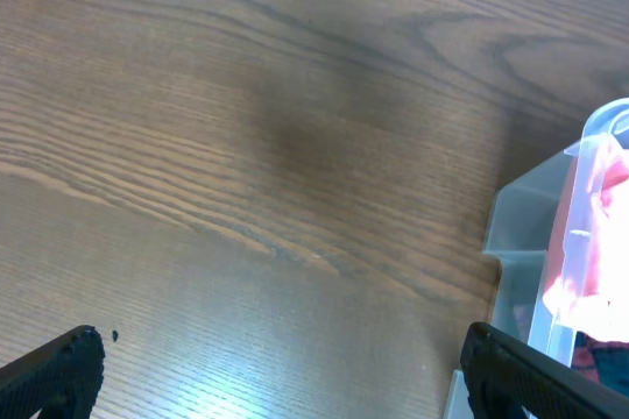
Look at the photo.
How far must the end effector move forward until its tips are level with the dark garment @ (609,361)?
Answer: 4.3 in
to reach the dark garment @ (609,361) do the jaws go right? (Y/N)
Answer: Y
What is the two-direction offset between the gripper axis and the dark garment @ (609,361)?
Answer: 8.8 in right; 5.0 in down
